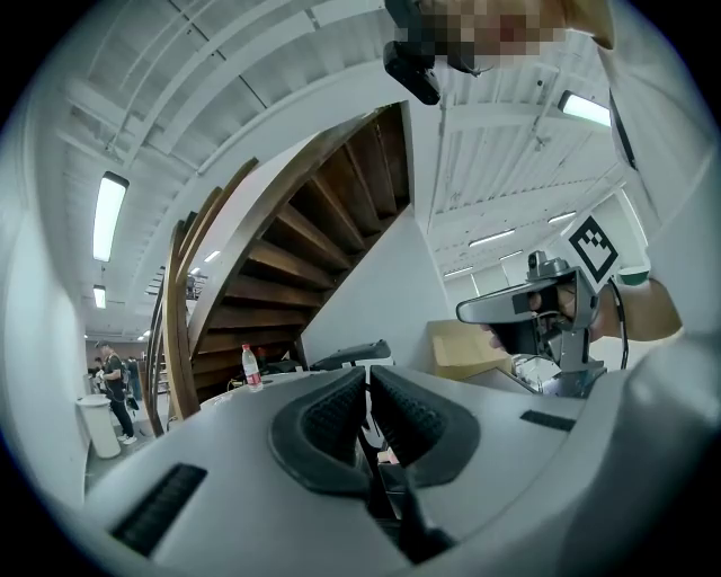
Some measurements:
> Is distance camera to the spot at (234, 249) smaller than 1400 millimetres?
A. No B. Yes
B.
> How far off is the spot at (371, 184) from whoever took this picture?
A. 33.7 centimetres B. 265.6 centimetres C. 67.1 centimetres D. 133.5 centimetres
D.
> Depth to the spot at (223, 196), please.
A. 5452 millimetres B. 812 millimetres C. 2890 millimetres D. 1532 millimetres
B.
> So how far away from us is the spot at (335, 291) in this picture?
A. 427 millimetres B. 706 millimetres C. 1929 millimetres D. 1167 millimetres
C.
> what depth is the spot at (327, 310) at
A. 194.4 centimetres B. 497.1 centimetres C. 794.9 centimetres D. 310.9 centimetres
A.
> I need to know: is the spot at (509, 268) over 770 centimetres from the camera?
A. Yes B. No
B.
